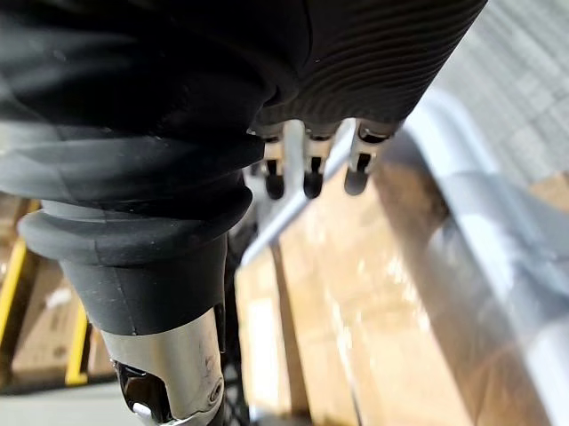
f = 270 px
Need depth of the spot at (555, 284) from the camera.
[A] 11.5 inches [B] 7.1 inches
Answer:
[B] 7.1 inches
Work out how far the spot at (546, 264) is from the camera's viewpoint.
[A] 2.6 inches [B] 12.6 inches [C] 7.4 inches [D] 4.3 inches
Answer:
[C] 7.4 inches
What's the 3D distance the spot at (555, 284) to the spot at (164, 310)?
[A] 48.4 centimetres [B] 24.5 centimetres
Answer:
[B] 24.5 centimetres
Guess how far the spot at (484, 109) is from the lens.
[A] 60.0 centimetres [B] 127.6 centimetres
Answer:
[A] 60.0 centimetres
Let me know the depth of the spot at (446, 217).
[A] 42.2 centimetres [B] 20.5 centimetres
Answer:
[B] 20.5 centimetres
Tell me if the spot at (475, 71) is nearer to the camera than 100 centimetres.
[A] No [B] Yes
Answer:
[B] Yes
